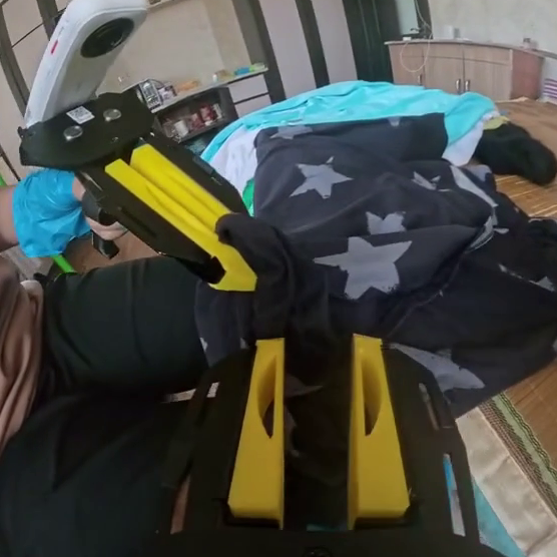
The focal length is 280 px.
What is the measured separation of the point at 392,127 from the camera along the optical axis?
1.323 feet

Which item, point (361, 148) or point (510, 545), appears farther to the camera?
point (361, 148)

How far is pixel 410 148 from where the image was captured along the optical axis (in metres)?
0.396

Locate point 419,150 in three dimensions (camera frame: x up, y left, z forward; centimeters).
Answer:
(21.6, -21.4, 39.8)

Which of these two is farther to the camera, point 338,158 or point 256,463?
point 338,158

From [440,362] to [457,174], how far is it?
13.56 inches

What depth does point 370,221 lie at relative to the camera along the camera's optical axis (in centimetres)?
30.1

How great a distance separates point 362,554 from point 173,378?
31.3 centimetres

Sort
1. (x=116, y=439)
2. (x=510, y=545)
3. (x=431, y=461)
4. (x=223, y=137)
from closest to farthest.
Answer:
(x=431, y=461)
(x=510, y=545)
(x=116, y=439)
(x=223, y=137)

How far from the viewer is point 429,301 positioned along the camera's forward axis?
0.225 m

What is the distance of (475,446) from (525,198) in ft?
1.361

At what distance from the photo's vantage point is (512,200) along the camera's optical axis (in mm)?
341

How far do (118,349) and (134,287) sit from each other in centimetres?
7.7

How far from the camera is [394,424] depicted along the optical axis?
67 millimetres

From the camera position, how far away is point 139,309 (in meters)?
0.309

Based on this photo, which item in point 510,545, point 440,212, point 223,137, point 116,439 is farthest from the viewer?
point 223,137

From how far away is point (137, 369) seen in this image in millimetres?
291

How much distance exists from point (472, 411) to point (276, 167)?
389mm

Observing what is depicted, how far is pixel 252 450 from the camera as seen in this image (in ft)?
0.210

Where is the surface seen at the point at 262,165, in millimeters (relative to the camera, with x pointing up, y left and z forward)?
(175, 27, 427)

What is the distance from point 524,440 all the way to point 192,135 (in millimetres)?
3179

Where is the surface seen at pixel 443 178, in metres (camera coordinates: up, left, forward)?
(0.165, -0.242, 0.374)

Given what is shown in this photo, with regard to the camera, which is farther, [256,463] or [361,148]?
[361,148]
